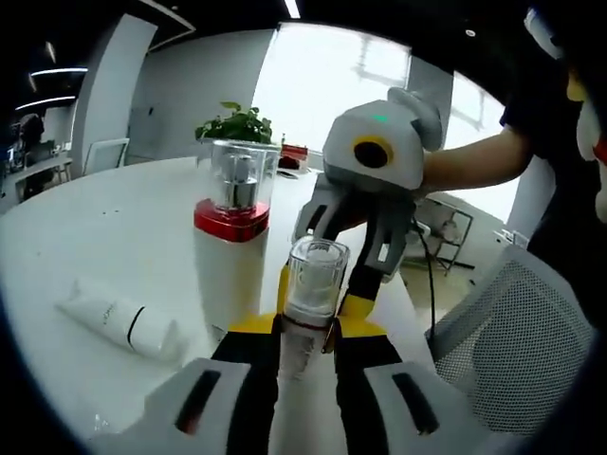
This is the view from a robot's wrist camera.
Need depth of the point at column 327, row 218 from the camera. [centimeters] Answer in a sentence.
The point at column 327, row 218 appears at a camera distance of 15.5 cm.
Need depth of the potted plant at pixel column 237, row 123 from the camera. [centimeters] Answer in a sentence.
The potted plant at pixel column 237, row 123 appears at a camera distance of 72.9 cm.
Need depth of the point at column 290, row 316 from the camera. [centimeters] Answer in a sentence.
The point at column 290, row 316 appears at a camera distance of 10.3 cm.
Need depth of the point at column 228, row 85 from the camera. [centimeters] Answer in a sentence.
The point at column 228, row 85 appears at a camera distance of 196.0 cm.
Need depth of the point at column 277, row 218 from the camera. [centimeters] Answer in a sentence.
The point at column 277, row 218 appears at a camera distance of 46.3 cm.
